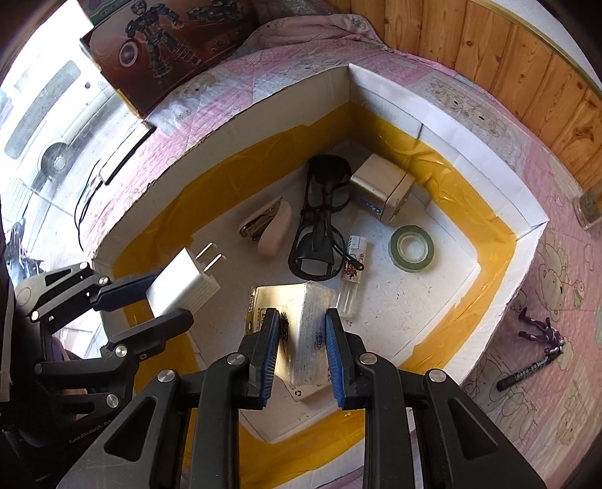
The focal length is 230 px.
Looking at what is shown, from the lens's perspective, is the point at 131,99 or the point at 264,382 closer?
the point at 264,382

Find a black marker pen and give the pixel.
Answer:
(527, 370)

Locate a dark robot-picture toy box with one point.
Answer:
(169,41)

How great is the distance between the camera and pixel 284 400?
0.197 meters

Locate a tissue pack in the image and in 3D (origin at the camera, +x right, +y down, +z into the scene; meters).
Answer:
(307, 331), at (0.003, 0.038, 0.110)

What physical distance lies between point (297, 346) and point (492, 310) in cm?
12.3

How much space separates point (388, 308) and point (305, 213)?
129 millimetres

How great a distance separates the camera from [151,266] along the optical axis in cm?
20.9

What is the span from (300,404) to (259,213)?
7.80 inches

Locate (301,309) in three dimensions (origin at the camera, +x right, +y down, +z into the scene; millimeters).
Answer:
(0, 26, 110)

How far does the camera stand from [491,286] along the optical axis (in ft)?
0.434

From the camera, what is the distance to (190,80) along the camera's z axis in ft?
1.350

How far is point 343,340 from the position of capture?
0.091 meters

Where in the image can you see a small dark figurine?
[538, 325]

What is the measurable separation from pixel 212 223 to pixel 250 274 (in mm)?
68

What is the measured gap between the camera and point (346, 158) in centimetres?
26.0

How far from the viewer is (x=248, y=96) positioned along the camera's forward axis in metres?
0.347

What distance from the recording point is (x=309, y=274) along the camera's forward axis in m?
0.212

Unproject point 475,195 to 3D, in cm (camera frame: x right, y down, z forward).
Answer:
(15.0, -5.1, 15.2)

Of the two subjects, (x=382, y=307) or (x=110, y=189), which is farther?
(x=110, y=189)

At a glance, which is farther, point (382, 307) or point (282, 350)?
point (382, 307)
